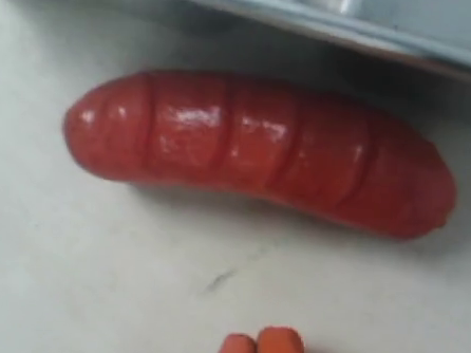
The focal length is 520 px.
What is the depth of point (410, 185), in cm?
11.2
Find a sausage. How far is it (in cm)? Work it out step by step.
Pixel: (320, 153)
Edges: (73, 105), (454, 183)
Span in pixels = sqrt((454 - 73)^2 + (183 - 105)^2) = 389 px
Real span: about 9.0 cm
Depth = focal length * real span / span in pixels = 520 * 9.0 / 389 = 12.0 cm
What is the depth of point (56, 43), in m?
0.152
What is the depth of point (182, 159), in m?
0.116
